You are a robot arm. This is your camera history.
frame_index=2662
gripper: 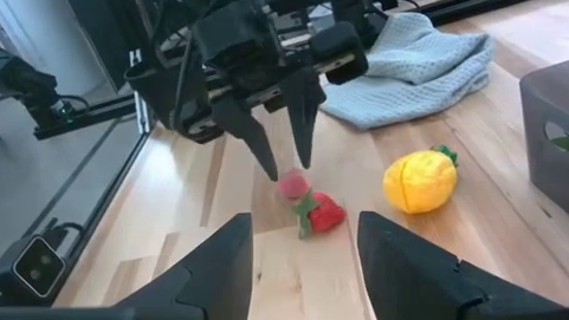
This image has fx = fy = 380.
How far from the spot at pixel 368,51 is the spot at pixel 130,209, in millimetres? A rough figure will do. 444
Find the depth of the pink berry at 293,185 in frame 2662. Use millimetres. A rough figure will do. 357
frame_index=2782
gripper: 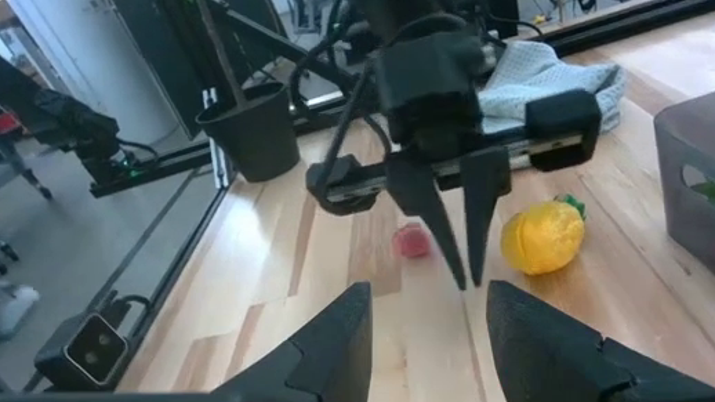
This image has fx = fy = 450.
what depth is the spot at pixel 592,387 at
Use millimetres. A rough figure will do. 58
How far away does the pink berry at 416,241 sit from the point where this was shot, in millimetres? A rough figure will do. 353
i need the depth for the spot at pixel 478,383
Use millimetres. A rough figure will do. 248
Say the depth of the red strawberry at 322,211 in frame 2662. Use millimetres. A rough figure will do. 323
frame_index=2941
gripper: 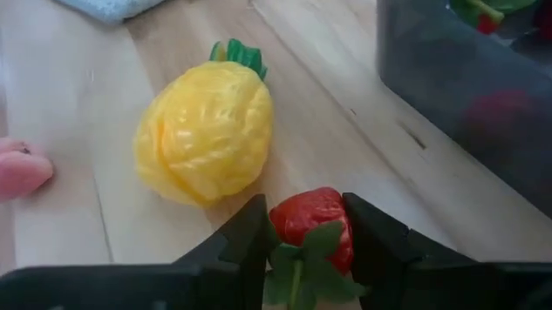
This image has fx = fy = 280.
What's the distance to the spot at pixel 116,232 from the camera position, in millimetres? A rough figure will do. 127
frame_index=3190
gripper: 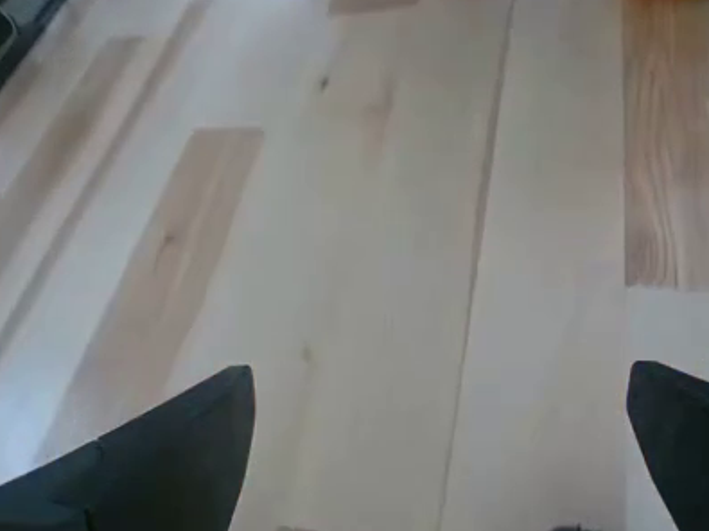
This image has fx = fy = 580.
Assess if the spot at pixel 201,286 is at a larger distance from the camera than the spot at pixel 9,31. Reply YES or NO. NO
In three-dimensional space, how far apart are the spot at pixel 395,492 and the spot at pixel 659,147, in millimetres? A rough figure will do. 140
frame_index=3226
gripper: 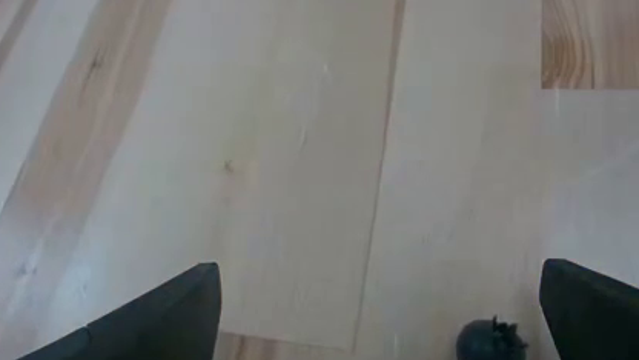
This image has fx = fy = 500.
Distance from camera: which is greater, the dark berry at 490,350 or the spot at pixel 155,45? spot at pixel 155,45
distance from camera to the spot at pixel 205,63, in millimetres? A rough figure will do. 186
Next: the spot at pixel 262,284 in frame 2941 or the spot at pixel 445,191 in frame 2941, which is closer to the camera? spot at pixel 262,284 in frame 2941
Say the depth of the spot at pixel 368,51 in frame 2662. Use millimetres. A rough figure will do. 640
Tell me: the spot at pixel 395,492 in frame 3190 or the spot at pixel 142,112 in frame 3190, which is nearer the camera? spot at pixel 395,492 in frame 3190
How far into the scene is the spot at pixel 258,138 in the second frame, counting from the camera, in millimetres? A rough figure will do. 567
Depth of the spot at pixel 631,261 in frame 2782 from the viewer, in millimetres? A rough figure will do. 282
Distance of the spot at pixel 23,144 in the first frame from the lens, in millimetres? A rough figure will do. 3491
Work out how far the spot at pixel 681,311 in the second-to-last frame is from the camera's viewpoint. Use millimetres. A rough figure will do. 158
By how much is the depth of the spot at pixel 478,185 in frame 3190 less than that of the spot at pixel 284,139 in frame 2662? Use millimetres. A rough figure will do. 270
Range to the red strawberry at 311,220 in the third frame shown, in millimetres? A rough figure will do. 88
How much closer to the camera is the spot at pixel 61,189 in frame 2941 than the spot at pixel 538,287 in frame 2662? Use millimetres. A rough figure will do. 95
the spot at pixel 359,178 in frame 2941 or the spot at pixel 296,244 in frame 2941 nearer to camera spot at pixel 296,244 in frame 2941
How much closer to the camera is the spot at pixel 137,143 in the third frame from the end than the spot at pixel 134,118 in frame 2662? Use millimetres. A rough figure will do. 621
